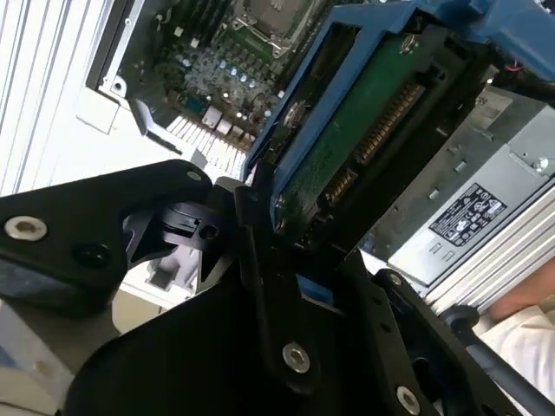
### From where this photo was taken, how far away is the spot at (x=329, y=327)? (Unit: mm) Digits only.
91

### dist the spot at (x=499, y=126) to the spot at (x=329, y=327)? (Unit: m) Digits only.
0.336

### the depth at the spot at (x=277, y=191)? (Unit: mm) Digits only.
132

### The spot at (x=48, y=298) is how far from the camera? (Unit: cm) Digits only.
6.3

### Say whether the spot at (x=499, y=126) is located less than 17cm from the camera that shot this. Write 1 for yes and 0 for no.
0

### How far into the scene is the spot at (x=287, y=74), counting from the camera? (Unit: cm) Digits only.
42.4

